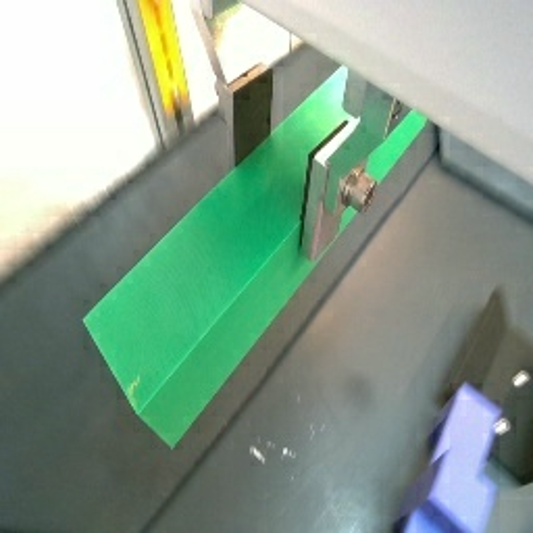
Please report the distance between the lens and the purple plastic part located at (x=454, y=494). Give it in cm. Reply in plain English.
Around 21.4 cm.
